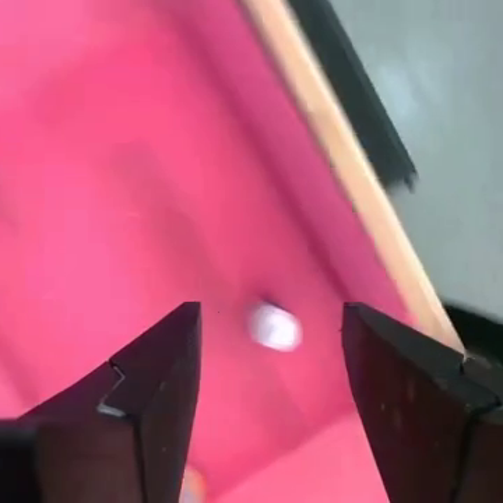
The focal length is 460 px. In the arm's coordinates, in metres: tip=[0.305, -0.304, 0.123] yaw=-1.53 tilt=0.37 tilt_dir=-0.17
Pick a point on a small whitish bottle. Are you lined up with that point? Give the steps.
Small whitish bottle: pixel (274, 326)
Going straight down, the gripper lands at: (238, 284)
Offset right in the image ≈ 0.013 m
Offset up in the image ≈ -0.016 m
Image right, in the arm's axes = (cos(yaw), sin(yaw)) = (cos(-1.53), sin(-1.53)) = (0.041, -0.999)
Image up, in the arm's axes = (-sin(yaw), cos(yaw)) = (0.999, 0.041)
Move = offset right × image right + offset up × image up = 0.013 × (0.041, -0.999) + (-0.016) × (0.999, 0.041) = (-0.015, -0.014) m
New position = tip + move = (0.305, -0.304) + (-0.015, -0.014) = (0.290, -0.318) m
Length of the move = √((-0.015)² + (-0.014)²) = 0.021 m
Lined up (within 0.02 m)? 0.021 ≥ 0.02, so no
